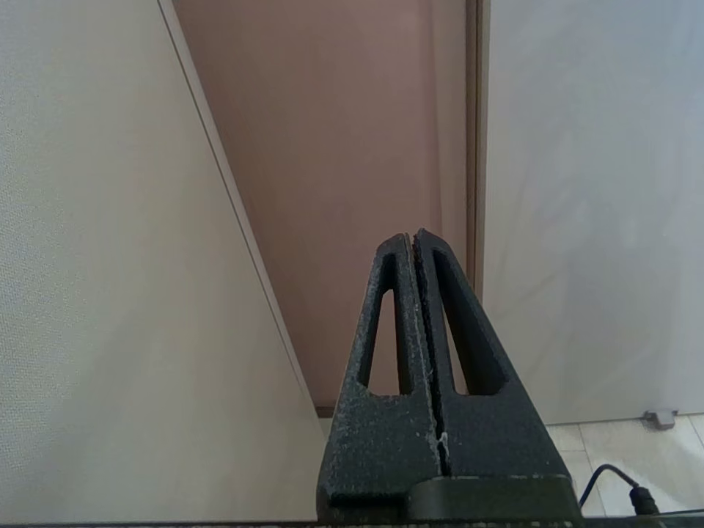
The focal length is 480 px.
| the point at (144, 158) depth value | 15.6 inches. |
| measured distance the point at (75, 136) to the point at (144, 158) | 2.9 inches. |
| more distant: the point at (55, 380) or the point at (474, 42) | The point at (474, 42). |
| nearer of the point at (649, 281) and the point at (163, 457) | The point at (163, 457). |
| the point at (34, 439) or the point at (75, 136) nearer camera | The point at (34, 439). |
